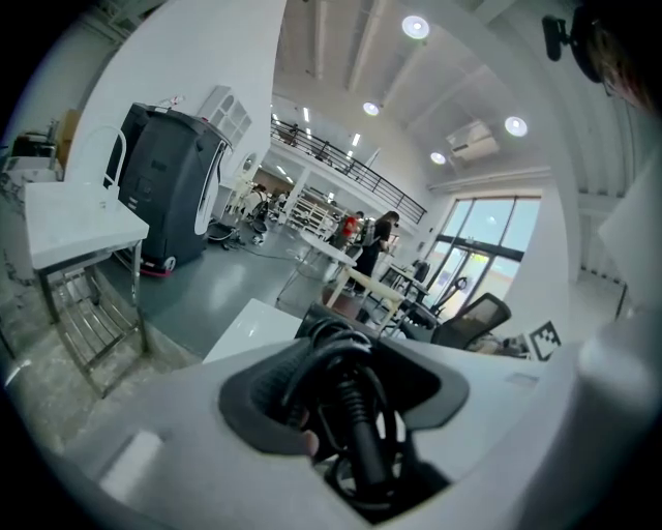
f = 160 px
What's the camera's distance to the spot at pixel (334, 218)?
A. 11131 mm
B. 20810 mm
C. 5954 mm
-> C. 5954 mm
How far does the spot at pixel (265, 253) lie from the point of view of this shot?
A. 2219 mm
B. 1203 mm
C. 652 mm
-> A. 2219 mm
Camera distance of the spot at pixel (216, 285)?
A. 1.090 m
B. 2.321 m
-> A. 1.090 m
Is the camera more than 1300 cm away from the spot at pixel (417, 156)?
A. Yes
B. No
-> B. No
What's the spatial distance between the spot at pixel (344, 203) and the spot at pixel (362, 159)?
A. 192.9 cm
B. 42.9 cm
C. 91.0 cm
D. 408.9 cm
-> A. 192.9 cm
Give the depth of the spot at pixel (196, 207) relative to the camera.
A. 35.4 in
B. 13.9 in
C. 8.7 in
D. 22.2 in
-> A. 35.4 in
